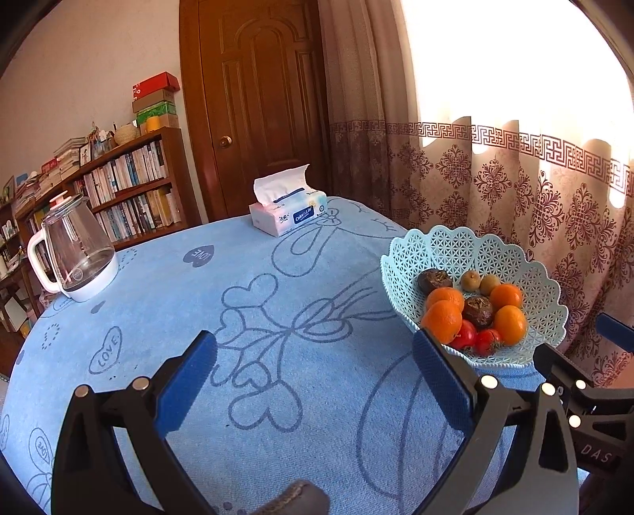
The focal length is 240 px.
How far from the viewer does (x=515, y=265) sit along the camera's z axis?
23.0 cm

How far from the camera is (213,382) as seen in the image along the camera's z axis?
0.19 metres

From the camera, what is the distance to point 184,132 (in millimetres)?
1106

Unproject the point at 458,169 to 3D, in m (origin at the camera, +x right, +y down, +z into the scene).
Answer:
(0.473, -0.302, 0.657)

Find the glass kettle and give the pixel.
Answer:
(75,250)

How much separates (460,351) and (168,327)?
32.2 cm

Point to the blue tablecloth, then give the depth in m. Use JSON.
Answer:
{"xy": [190, 301], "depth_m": 0.293}

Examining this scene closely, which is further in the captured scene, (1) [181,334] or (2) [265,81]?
(2) [265,81]

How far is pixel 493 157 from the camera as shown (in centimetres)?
43.8

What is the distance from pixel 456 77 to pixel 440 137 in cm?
22.4

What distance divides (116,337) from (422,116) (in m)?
0.91

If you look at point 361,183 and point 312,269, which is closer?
point 312,269

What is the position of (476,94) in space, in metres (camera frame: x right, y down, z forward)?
(0.427, -0.440, 0.415)

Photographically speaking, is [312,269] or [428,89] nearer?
[312,269]

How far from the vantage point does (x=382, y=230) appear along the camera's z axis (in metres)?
0.40

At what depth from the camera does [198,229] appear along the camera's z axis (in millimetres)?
495

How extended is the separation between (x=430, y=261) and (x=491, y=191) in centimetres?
40.7

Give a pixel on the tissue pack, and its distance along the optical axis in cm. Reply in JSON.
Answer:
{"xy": [287, 212], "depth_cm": 42.0}

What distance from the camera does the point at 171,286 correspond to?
32.5 cm

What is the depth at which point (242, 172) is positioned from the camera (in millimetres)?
1297
